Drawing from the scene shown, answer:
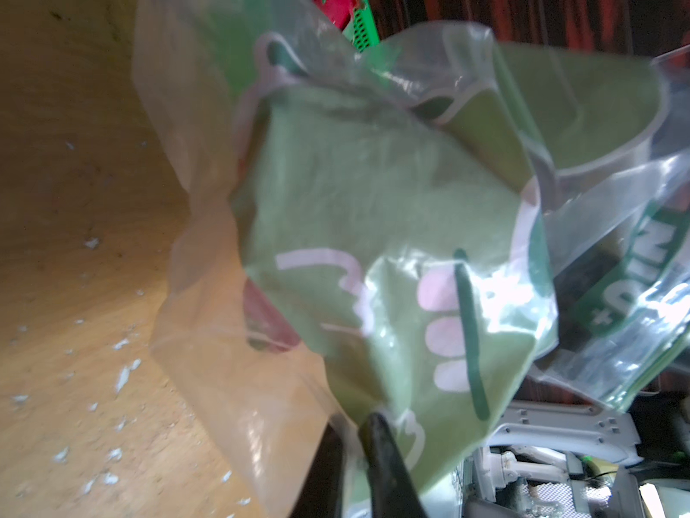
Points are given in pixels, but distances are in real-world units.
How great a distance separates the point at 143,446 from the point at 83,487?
1.22 inches

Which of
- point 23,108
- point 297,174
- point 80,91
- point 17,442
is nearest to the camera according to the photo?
point 297,174

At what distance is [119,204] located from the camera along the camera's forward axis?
201 millimetres

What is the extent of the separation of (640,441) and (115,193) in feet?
2.01

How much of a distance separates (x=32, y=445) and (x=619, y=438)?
0.57m

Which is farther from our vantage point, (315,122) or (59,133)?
(59,133)

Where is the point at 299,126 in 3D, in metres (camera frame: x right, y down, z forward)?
(-0.011, -0.031, 0.074)

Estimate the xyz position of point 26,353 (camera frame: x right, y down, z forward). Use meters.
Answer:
(-0.162, 0.045, 0.151)

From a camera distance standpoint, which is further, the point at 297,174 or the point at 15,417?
the point at 15,417

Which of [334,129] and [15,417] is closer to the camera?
[334,129]

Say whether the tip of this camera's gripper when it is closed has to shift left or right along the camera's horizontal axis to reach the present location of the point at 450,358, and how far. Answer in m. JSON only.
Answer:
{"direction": "right", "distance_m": 0.033}

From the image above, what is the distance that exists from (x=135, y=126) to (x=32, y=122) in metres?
0.06

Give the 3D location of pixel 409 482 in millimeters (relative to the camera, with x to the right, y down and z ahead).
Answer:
(15, 48, 66)

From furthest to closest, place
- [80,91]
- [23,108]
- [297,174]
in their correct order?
[80,91], [23,108], [297,174]

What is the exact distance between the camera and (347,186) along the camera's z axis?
0.08 meters

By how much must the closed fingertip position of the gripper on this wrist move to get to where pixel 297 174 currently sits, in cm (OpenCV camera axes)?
(-1.4, -7.2, -2.0)

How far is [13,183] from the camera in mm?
158

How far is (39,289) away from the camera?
0.16 metres

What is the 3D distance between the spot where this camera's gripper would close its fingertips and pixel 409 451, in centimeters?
2.5

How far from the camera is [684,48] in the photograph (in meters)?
0.46

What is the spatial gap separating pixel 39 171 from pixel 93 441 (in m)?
0.15

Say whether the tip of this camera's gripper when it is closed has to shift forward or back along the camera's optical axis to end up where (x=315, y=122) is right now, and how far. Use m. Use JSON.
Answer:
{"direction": "back", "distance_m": 0.019}

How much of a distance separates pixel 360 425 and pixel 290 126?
0.09 metres

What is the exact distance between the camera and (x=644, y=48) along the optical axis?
1.556ft

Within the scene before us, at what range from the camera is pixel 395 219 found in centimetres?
7.9

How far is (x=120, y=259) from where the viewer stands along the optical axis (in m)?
0.20

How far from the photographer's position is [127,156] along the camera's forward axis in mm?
211
